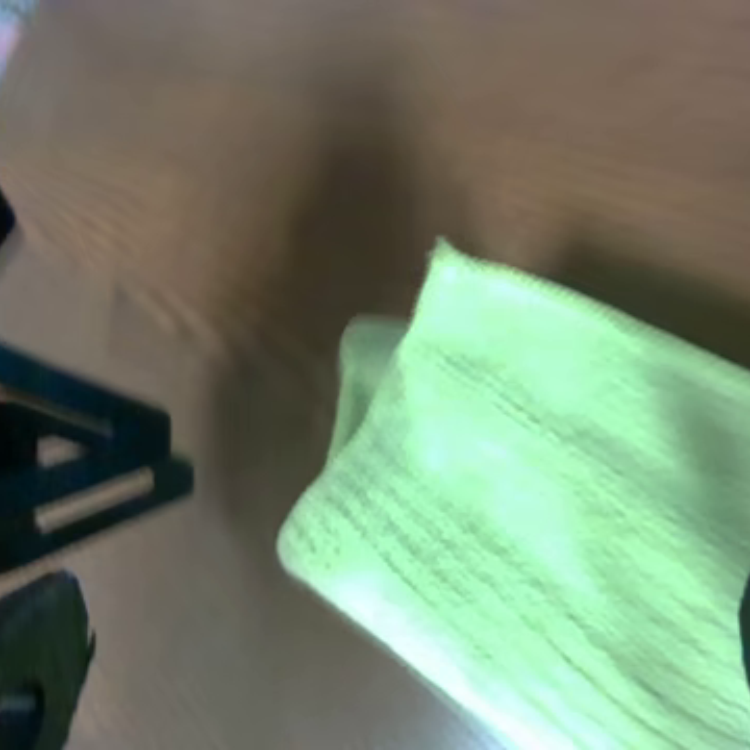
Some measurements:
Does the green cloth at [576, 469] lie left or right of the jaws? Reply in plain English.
Relative to the end effector, the green cloth at [576, 469] falls on the right.
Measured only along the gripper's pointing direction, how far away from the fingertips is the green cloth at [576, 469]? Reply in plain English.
Projected onto the approach axis, the distance from the fingertips to the green cloth at [576, 469] comes to 9.1 cm.
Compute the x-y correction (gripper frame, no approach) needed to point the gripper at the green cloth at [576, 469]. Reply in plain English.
Aligning the claw with the green cloth at [576, 469] in the gripper's frame takes 4.9 cm to the right and 3.3 cm down.
